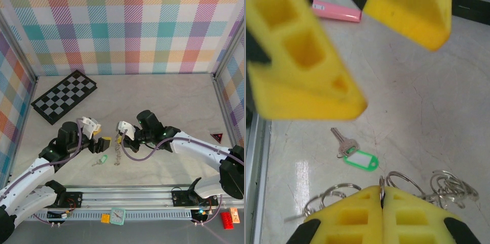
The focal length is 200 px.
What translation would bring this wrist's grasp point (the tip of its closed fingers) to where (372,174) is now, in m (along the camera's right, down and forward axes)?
(0.000, 0.032, 0.164)

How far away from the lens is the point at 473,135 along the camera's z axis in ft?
0.88

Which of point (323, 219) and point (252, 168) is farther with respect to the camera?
point (252, 168)

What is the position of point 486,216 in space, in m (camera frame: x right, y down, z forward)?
(0.135, 0.108, 0.219)

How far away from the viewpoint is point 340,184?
0.26 m

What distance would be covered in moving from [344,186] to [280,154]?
0.10 meters

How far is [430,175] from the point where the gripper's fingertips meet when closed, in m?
0.17

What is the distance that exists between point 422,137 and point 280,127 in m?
0.21

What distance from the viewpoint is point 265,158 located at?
28.4cm

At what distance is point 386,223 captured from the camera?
0.199 ft

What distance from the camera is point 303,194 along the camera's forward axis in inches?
9.97

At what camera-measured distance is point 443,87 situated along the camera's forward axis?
0.31 metres

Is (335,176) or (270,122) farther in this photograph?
(270,122)

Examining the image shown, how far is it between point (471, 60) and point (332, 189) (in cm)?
30.7

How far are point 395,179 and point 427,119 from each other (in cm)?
10.0

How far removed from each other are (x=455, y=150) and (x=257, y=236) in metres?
0.27

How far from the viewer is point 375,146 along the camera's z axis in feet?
0.90

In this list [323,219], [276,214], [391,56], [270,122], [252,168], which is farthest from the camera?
[391,56]

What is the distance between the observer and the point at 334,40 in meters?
0.39

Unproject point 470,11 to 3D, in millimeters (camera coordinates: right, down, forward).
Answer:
(197, -211, 369)

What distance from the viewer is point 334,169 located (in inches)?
10.44

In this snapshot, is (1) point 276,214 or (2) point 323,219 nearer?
(2) point 323,219

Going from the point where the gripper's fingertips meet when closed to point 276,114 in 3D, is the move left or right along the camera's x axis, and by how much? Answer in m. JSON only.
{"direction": "left", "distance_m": 0.035}

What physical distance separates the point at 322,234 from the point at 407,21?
12.2cm

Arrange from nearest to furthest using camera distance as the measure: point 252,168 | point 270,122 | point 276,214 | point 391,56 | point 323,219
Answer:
point 323,219 → point 276,214 → point 252,168 → point 270,122 → point 391,56

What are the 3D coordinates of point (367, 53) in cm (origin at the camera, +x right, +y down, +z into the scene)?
(-0.1, -12.6, 36.8)

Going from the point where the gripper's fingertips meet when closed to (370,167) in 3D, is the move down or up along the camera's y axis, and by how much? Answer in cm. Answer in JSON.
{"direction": "down", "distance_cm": 2.4}
